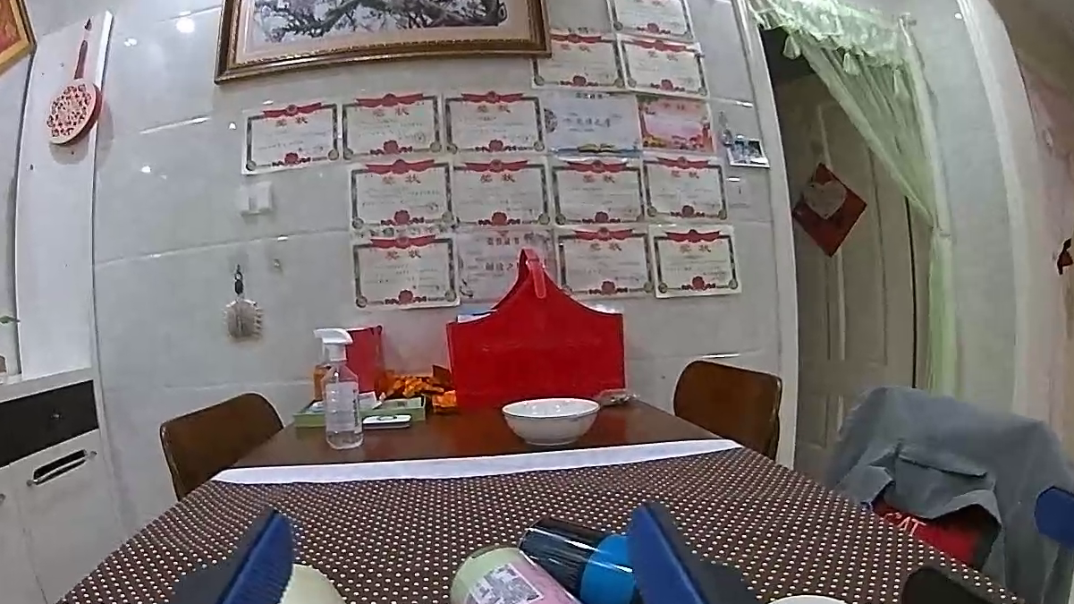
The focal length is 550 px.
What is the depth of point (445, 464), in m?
0.83
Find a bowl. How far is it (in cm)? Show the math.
Position in the image: (539, 421)
Endpoints: (508, 423), (594, 420)
Size in the image = √((594 - 508)² + (423 - 420)²) = 86 px
Real size ≈ 14.6 cm
Distance from the camera = focal length × real size / size in the image = 550 × 14.6 / 86 = 93.4 cm
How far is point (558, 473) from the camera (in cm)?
75.2
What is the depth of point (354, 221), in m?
1.44
